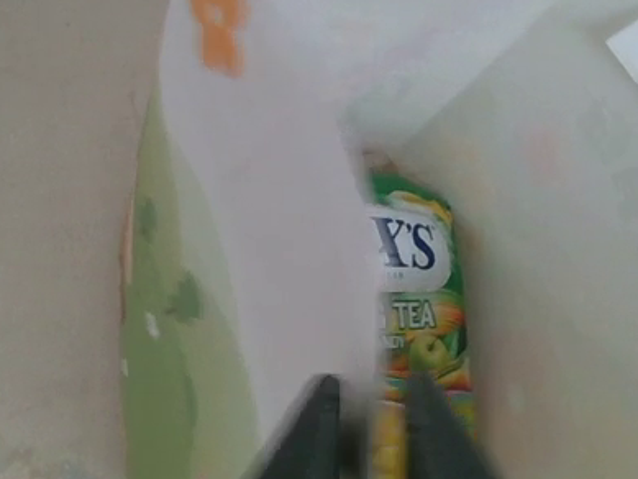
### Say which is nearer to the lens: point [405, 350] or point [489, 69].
Point [489, 69].

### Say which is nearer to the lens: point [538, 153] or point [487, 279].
Point [538, 153].

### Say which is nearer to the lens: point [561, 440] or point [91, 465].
Point [561, 440].

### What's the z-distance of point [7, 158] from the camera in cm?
Approximately 33 cm.

